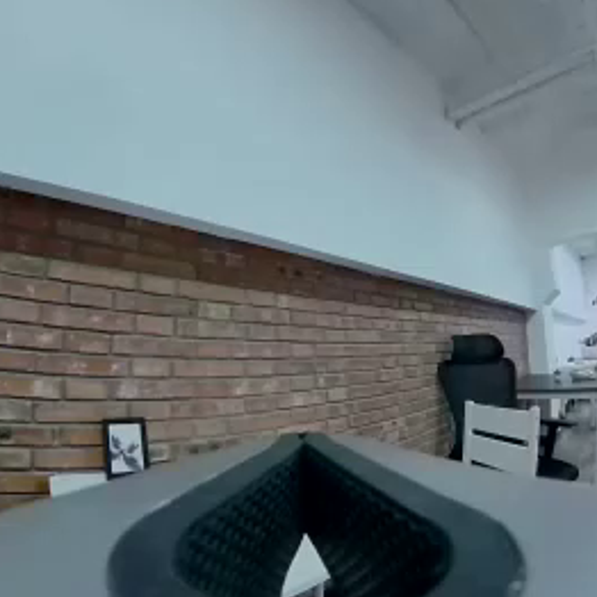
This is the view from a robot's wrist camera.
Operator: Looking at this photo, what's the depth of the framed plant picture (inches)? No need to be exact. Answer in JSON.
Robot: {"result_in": 30}
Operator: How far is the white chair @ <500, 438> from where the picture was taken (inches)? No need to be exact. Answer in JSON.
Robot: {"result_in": 52}
